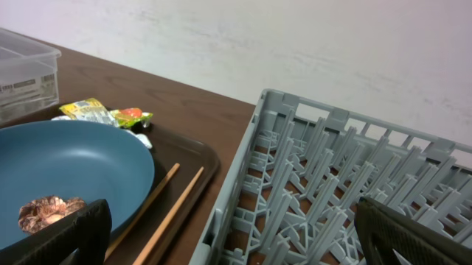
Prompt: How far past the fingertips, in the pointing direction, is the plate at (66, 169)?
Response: Roughly 18.2 centimetres.

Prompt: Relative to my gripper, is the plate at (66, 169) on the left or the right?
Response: Left.

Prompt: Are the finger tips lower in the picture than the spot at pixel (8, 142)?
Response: Yes.

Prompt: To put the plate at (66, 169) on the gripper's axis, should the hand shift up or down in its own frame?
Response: Down.

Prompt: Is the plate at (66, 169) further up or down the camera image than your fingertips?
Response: Up.

